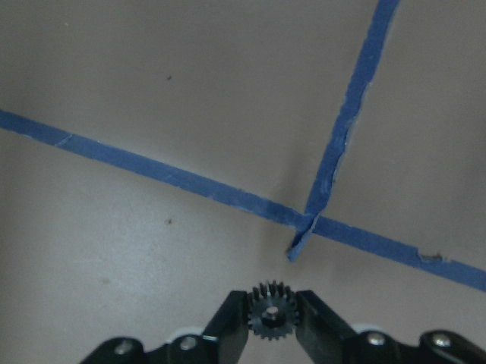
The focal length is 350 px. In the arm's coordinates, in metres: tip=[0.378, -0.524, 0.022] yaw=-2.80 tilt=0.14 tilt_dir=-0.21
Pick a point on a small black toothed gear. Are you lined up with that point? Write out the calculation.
Small black toothed gear: pixel (269, 312)
Spot straight below the gripper: (272, 291)
Gap right in the picture: about -0.001 m
Gap up in the picture: about 0.004 m
Picture right, in the arm's axes = (cos(yaw), sin(yaw)) = (cos(-2.80), sin(-2.80)) = (-0.942, -0.335)
Picture up, in the arm's axes = (-sin(yaw), cos(yaw)) = (0.335, -0.942)
Move = gap right * picture right + gap up * picture up = -0.001 * (-0.942, -0.335) + 0.004 * (0.335, -0.942) = (0.002, -0.003) m
Goal = tip + move = (0.378, -0.524) + (0.002, -0.003) = (0.380, -0.527) m
Length of the move = sqrt(0.002^2 + (-0.003)^2) = 0.004 m
Lined up (within 0.02 m)? 0.004 < 0.02, so yes
